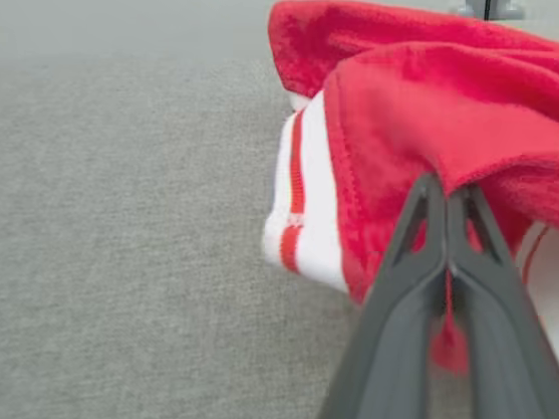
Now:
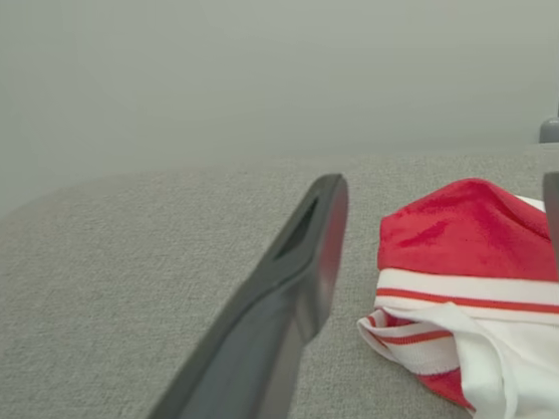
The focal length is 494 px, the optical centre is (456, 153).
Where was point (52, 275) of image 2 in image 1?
out of view
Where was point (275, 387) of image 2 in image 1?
on the gripper
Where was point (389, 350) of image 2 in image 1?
moved
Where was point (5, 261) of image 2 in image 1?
out of view
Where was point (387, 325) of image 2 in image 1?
moved
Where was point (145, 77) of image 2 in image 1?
out of view
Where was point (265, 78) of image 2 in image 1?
out of view
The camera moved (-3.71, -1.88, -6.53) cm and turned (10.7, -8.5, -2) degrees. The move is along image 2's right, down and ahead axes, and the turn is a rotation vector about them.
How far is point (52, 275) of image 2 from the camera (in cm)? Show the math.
Match in image 1: out of view, so can't triangulate
Depth by eye ≈ 29.8 cm
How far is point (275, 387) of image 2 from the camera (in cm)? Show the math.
Match in image 1: it moves with the camera, so can't triangulate
Depth by eye ≈ 6.5 cm
